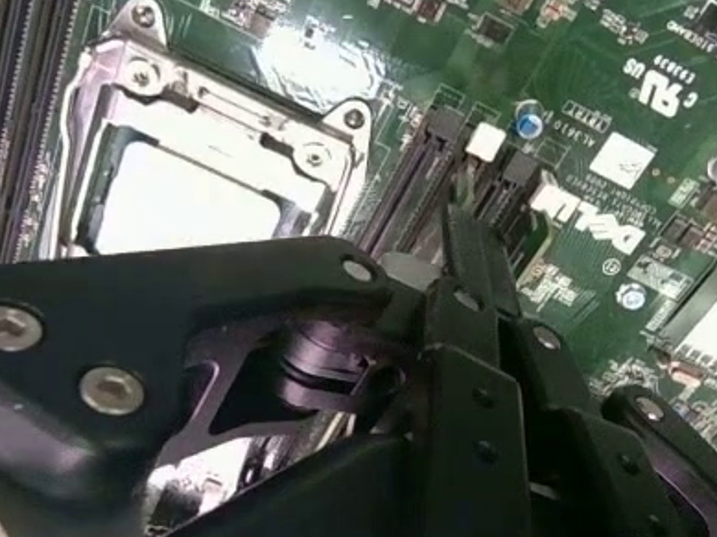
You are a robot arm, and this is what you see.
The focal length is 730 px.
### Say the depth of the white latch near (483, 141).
~16.8 cm

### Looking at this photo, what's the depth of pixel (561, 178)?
~19.0 cm

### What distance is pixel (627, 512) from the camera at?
~8.3 cm

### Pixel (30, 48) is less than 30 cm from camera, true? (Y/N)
Y

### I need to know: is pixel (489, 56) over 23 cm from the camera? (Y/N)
N

